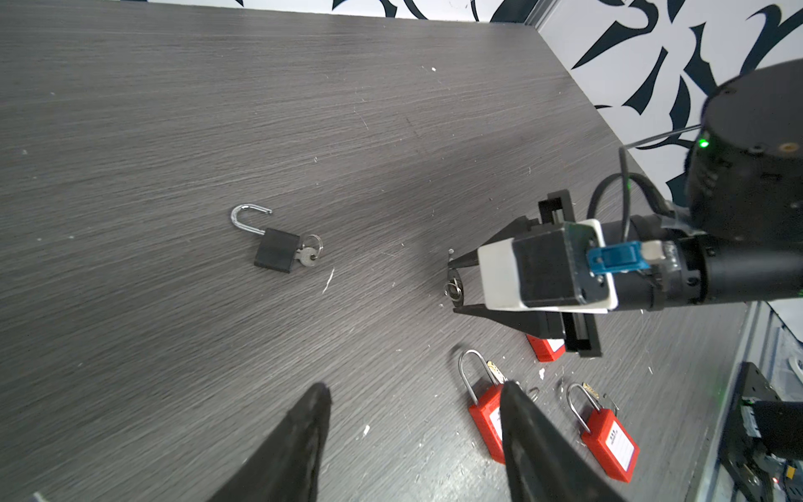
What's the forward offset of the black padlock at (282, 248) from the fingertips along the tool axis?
Looks like 5.9 inches.

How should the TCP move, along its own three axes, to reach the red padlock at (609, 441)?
Go 7.7 inches right, 8.0 inches down and 4.0 inches forward.

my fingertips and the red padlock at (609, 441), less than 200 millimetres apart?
No

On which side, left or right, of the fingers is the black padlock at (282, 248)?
Left, that's it.

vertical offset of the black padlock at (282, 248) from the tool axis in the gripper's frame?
Move 1.0 inches down.

